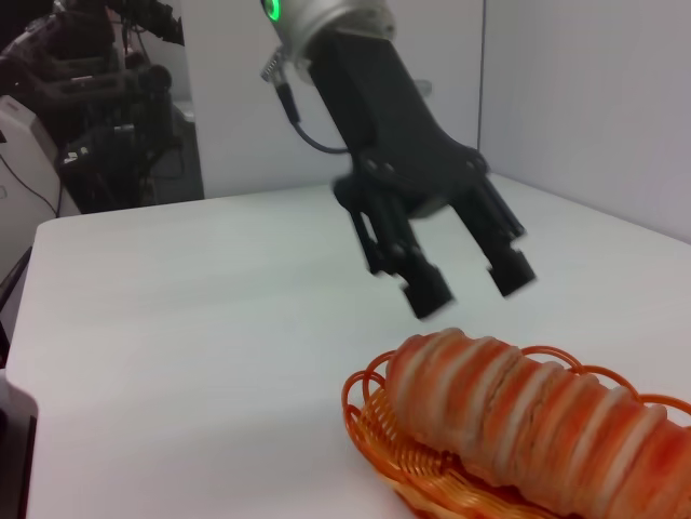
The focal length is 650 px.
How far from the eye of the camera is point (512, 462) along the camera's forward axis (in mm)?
289

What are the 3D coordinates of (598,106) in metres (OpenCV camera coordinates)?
(0.281, -0.176, 0.753)

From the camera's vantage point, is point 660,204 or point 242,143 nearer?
point 660,204

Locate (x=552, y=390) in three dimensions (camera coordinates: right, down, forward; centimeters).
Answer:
(8.8, 5.7, 29.1)

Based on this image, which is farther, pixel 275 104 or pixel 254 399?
pixel 275 104

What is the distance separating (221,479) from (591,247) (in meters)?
0.453

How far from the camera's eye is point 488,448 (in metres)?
0.293

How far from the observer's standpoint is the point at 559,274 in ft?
1.914

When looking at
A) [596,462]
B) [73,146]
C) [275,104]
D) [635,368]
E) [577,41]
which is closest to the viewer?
[596,462]

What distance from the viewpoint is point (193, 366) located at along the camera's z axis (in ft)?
1.494

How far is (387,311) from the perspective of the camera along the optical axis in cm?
52.6

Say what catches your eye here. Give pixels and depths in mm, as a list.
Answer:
- bread [518,411]: 287 mm
- basket [400,455]: 335 mm

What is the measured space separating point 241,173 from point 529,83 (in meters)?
0.407

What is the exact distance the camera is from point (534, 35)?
849 millimetres

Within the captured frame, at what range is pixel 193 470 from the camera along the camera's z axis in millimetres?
346

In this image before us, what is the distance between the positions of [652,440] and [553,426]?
38mm

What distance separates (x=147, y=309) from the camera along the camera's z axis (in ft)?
1.808

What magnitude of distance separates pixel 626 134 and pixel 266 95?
1.487ft
